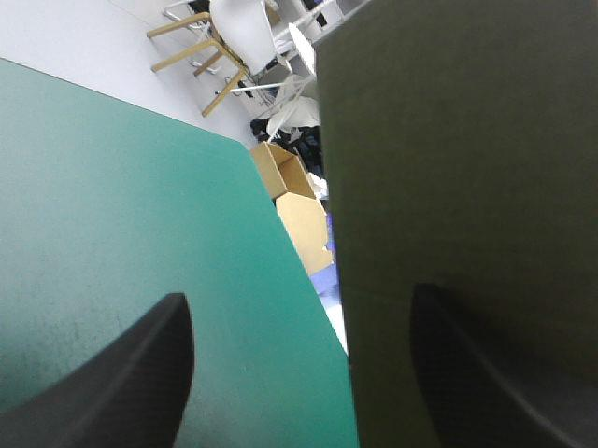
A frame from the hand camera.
Where along the depth axis is the spot at pixel <117, 229>, counting from the camera? (in metres)
=> 0.485
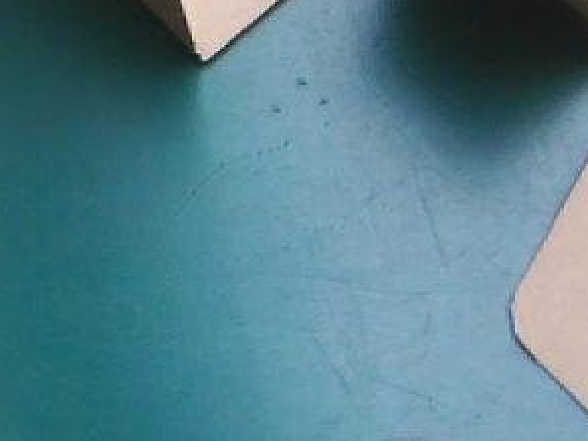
Where along the depth axis is the spot at pixel <411, 385>, counting from the camera? (in metres)
=> 0.324
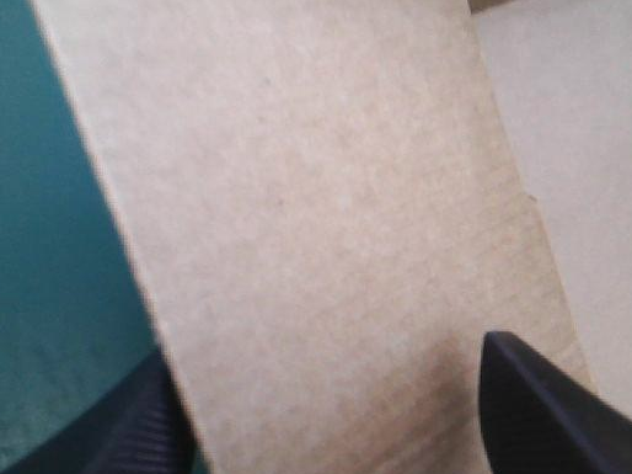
Where along the depth axis is the spot at pixel <459, 406>, counting from the camera? (in metres)
=> 0.129
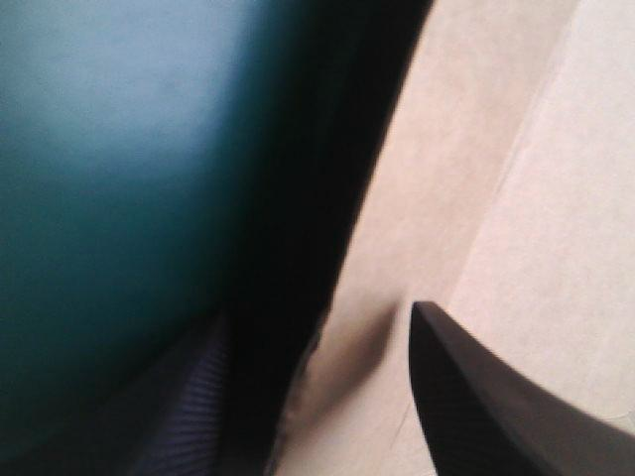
Where along the depth axis is the spot at pixel <138, 435>, counting from the camera? (in metres)
=> 0.070
